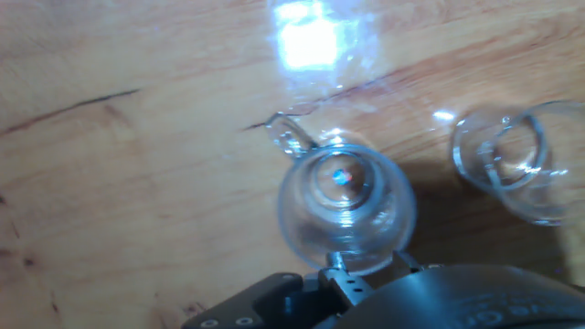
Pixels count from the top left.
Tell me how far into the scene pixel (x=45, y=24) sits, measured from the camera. 15.9 inches
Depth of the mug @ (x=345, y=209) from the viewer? 15.4 inches
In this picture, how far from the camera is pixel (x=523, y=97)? 14.8 inches
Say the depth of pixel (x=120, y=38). 15.7 inches
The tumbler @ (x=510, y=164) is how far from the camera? 15.2 inches
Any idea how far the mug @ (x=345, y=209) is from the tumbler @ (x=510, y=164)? 6.2 inches
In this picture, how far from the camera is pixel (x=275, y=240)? 16.6 inches
